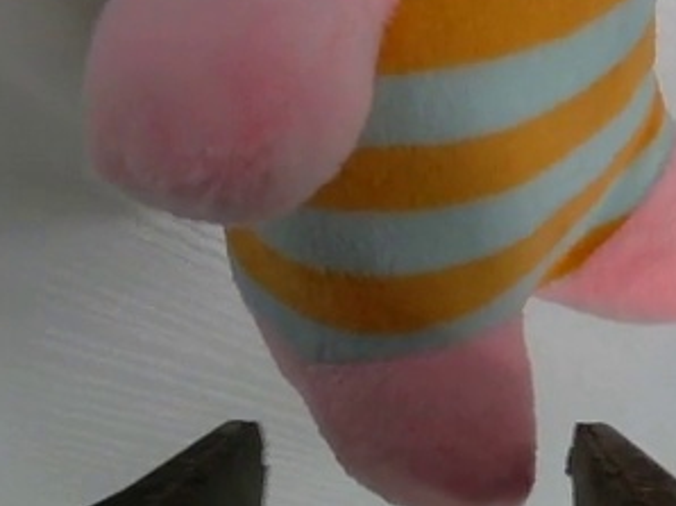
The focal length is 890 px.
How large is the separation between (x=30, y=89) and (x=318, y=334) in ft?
0.23

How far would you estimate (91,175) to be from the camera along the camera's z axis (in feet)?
0.57

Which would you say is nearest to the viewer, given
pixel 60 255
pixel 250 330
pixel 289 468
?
pixel 60 255

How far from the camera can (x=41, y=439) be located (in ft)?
0.65

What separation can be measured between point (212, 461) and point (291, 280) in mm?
27

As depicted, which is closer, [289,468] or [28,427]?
[28,427]

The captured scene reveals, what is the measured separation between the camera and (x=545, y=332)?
233 mm

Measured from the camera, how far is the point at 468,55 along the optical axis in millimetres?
108

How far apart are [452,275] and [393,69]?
3.1 centimetres

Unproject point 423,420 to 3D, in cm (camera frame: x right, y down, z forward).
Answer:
(1.3, 2.5, 12.8)

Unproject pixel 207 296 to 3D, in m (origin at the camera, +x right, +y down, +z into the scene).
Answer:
(-0.027, 0.010, 0.194)

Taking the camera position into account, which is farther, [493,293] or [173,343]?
[173,343]

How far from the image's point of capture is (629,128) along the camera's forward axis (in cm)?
14.0

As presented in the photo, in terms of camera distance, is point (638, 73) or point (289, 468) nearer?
point (638, 73)

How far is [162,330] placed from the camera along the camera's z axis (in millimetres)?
194

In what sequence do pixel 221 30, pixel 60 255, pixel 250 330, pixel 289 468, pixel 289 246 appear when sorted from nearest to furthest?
pixel 221 30, pixel 289 246, pixel 60 255, pixel 250 330, pixel 289 468

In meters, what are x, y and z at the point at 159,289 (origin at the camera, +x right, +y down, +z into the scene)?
(-0.036, 0.008, 0.190)

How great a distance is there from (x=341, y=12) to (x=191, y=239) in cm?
9.8

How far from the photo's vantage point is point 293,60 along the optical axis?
0.09 meters

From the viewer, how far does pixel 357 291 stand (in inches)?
4.84

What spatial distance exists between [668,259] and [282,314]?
0.07 m

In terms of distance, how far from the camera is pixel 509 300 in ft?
0.43
